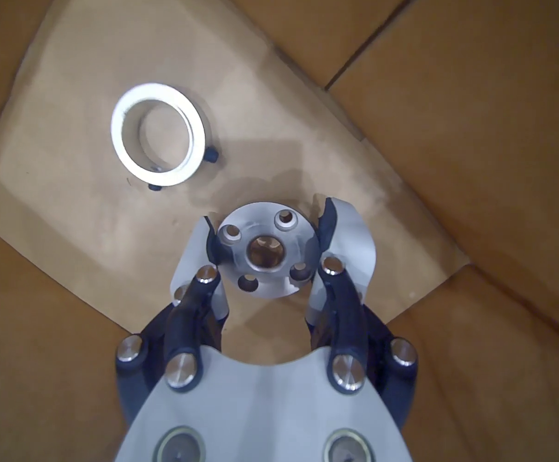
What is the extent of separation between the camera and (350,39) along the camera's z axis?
63 millimetres

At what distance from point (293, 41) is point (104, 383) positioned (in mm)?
226

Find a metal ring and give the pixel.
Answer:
(124,132)

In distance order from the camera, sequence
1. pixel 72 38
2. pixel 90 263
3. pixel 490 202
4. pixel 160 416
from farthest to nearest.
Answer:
pixel 90 263, pixel 72 38, pixel 490 202, pixel 160 416

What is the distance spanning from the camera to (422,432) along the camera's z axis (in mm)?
102

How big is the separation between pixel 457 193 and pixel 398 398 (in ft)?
0.27

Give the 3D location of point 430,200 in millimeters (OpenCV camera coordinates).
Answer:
(85, -17, 122)

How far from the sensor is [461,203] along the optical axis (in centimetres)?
9.5

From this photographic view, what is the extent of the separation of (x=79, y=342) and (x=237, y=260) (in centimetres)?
13.2

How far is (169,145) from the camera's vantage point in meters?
0.12

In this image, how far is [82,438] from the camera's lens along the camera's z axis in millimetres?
110

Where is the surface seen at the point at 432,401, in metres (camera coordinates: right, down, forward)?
(0.078, 0.087, 0.109)

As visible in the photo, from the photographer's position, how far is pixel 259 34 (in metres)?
0.10

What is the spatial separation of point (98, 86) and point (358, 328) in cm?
16.8

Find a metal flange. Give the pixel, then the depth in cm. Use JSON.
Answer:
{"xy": [268, 251], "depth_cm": 11.5}

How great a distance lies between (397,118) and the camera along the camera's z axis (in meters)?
0.08

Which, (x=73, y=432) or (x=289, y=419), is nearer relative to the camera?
(x=289, y=419)

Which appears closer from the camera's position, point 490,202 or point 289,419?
point 289,419

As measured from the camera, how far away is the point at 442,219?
0.424ft
